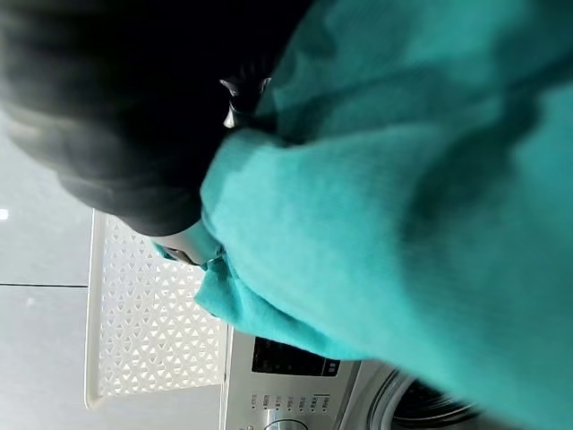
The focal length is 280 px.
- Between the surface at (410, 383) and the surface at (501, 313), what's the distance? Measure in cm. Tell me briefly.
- Straight line: 46.9 centimeters.
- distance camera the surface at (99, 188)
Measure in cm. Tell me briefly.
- Its depth is about 8.2 centimeters.
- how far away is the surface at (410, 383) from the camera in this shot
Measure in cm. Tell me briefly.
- It's roughly 44.1 centimeters from the lens.
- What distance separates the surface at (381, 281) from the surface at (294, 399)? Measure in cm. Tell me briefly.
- Straight line: 39.3 centimeters.
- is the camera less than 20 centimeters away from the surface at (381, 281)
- yes
